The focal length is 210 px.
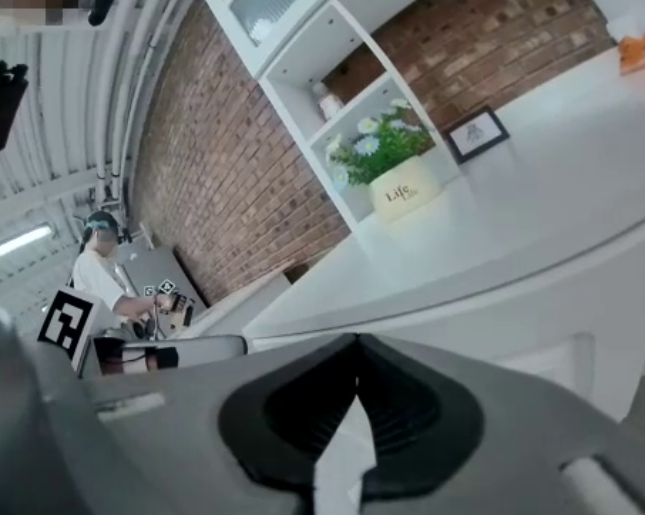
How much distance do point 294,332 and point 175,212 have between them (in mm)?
2046

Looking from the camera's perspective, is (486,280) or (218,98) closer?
(486,280)

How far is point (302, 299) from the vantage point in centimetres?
26.3

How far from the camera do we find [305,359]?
90 millimetres

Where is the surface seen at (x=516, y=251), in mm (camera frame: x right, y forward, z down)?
(100, 85, 0)

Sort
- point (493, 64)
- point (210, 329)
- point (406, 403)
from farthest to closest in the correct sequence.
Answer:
1. point (210, 329)
2. point (493, 64)
3. point (406, 403)

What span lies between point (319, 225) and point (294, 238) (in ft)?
0.610

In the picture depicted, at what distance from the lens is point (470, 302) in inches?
3.99

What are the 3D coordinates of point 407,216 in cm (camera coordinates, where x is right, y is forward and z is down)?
(13.0, 30.6, -6.1)

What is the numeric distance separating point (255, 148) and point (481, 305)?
1127 mm

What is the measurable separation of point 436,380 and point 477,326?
64 millimetres

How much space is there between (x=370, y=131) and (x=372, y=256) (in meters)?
0.211

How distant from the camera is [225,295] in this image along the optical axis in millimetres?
1851

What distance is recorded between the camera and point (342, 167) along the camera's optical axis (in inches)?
12.89

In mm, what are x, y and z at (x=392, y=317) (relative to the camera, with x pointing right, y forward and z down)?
(45, 138, 41)

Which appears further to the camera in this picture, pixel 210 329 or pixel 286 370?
pixel 210 329

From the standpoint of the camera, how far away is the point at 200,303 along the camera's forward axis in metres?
2.070

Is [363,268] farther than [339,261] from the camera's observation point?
No

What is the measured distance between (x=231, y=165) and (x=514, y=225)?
1294mm

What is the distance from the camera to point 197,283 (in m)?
2.130

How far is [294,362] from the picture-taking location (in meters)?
0.087

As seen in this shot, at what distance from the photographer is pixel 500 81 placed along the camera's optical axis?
374mm

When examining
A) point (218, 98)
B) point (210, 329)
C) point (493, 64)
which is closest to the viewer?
point (493, 64)
